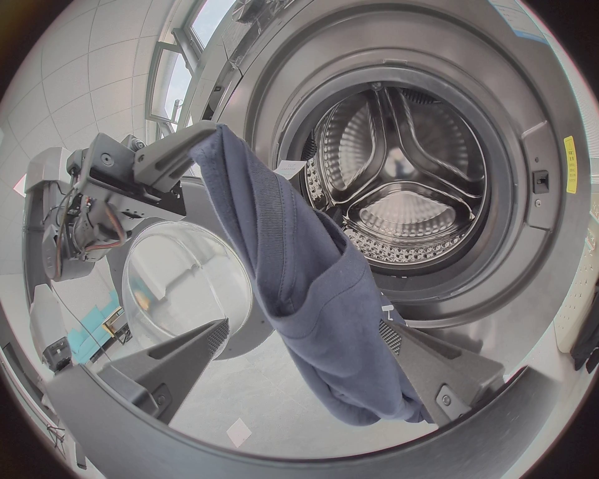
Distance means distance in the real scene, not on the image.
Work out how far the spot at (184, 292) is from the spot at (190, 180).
211 mm
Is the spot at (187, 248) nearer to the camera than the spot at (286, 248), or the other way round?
the spot at (286, 248)
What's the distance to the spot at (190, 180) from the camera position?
252 mm
